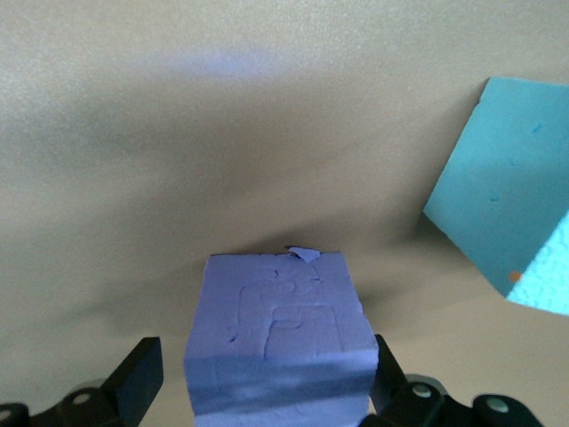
> With the origin at the purple block at <280, 334> and x increasing to the left in the image, is the light-blue cube at <511, 213>'s x coordinate negative or positive?
negative
> Is a leftward move in the image the correct choice for getting from the purple block at <280, 334> to the light-blue cube at <511, 213>?
no
